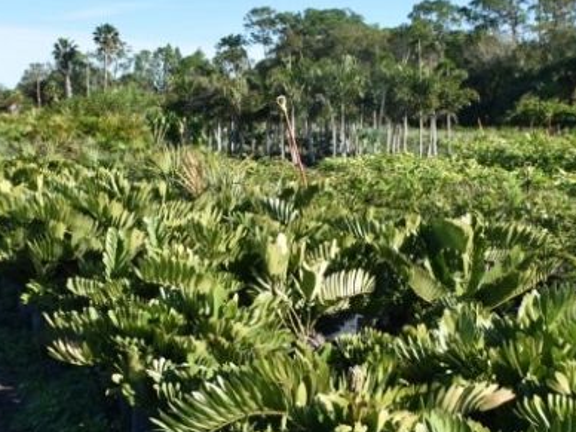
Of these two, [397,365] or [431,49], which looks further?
[431,49]

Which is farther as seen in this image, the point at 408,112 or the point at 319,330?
the point at 408,112

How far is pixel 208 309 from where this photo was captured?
6.03 metres

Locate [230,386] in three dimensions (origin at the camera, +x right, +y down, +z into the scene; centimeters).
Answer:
(-23, 70, 455)

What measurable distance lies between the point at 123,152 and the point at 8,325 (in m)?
11.9

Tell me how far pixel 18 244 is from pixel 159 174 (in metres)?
4.78

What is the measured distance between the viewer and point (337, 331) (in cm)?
764

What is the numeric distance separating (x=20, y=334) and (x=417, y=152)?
26.2 meters

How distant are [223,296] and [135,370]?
951 mm

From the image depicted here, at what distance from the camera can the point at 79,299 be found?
25.5 ft

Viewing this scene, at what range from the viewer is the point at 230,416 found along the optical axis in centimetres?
450

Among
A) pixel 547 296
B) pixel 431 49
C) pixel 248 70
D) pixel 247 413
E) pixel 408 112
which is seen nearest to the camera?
pixel 247 413

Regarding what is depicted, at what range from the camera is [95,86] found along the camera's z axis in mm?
79582

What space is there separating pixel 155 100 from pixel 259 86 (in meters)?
14.3

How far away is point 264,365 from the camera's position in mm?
4572

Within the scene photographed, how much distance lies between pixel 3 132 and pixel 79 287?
94.6 ft

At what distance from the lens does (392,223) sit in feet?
26.7

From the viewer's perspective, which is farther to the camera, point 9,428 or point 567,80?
point 567,80

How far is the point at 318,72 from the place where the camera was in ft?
128

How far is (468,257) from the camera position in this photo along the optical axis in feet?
22.2

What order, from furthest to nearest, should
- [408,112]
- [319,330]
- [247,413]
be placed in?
[408,112] > [319,330] > [247,413]

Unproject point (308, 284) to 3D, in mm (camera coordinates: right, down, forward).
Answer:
(125, 419, 6821)

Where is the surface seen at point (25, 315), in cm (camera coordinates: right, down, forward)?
(-239, 91, 1032)
